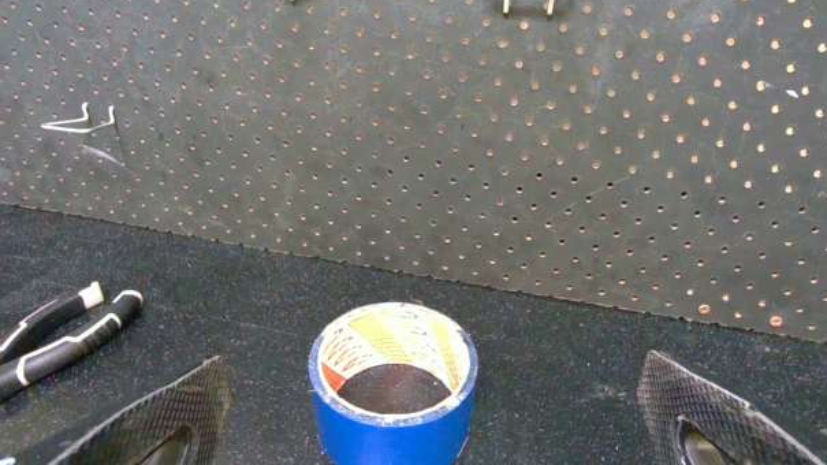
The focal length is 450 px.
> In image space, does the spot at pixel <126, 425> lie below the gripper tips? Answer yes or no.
yes
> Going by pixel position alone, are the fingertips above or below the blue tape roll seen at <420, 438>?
above
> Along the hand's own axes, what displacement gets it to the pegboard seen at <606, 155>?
right 11.7 cm, down 3.4 cm and forward 23.1 cm
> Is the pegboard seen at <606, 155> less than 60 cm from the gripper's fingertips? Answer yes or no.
yes
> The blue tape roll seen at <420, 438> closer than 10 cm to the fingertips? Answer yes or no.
no
